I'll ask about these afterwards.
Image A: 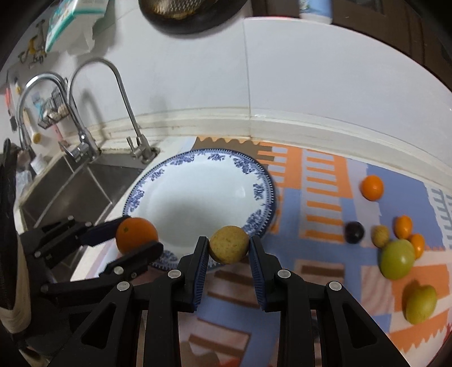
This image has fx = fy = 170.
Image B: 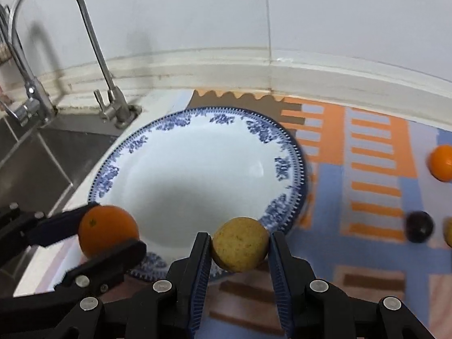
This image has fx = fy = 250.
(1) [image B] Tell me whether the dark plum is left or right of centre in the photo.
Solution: right
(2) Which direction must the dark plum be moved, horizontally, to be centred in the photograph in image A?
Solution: left
